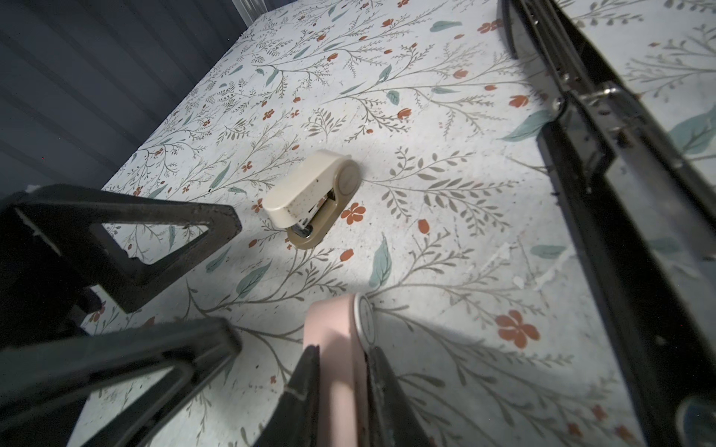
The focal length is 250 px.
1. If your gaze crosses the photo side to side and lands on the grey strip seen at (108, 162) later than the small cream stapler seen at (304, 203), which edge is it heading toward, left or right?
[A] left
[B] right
[A] left
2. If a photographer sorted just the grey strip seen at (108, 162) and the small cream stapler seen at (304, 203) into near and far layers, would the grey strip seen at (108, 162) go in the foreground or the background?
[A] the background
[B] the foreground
[A] the background
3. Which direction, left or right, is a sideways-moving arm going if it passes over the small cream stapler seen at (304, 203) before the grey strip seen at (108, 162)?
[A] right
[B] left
[B] left
